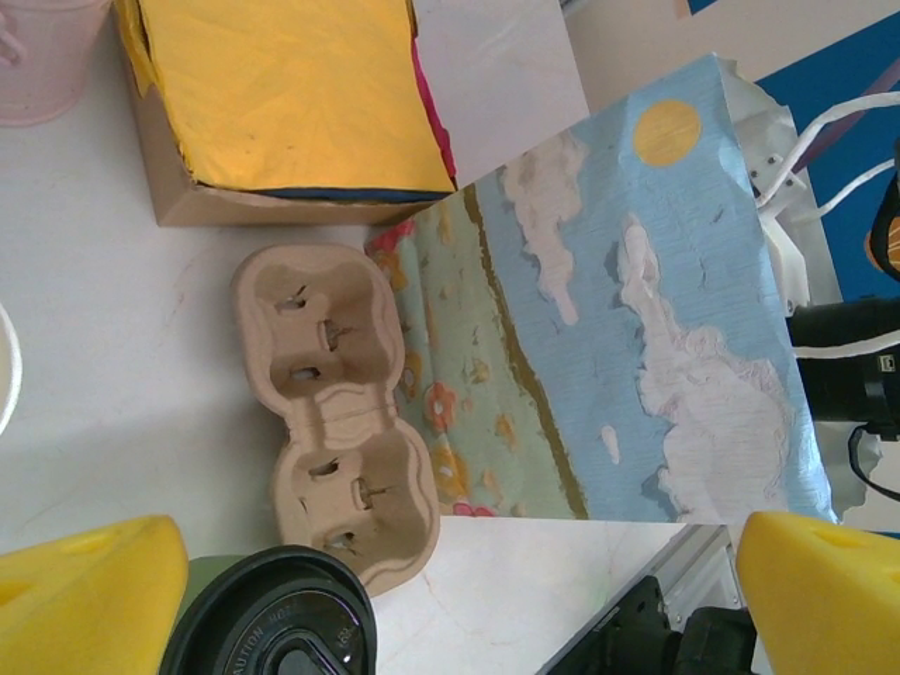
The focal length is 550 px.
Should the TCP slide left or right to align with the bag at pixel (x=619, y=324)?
Right.
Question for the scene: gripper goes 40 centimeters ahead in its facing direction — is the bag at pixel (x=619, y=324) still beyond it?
Nope.
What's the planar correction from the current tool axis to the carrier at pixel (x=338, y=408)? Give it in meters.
It's 0.069 meters left and 0.107 meters down in the gripper's frame.
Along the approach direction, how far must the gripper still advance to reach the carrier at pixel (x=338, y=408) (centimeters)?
Close to 20.5 centimeters.
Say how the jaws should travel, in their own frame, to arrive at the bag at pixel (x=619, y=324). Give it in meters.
The TCP reaches the bag at pixel (x=619, y=324) after a tool-frame translation of 0.080 meters right, 0.040 meters down and 0.179 meters forward.
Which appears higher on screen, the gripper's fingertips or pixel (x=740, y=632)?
In the shot, the gripper's fingertips appear higher than pixel (x=740, y=632).
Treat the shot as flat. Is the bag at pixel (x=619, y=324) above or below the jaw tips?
The bag at pixel (x=619, y=324) appears above the jaw tips in the shot.
